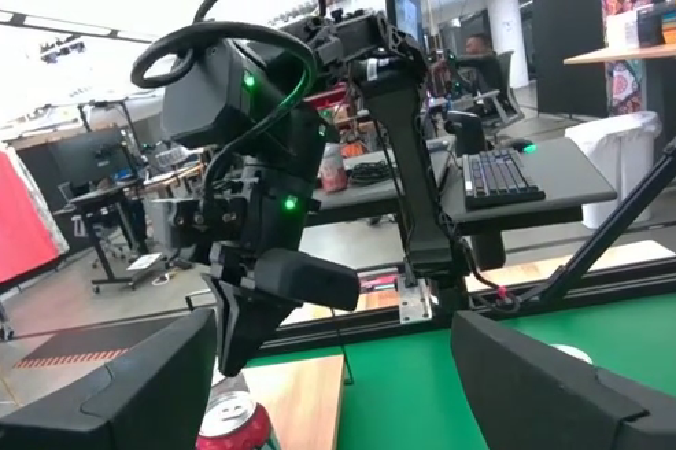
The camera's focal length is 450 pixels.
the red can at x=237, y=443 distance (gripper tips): 11 in.
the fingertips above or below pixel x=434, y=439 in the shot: Above.
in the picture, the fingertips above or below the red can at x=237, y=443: Above.
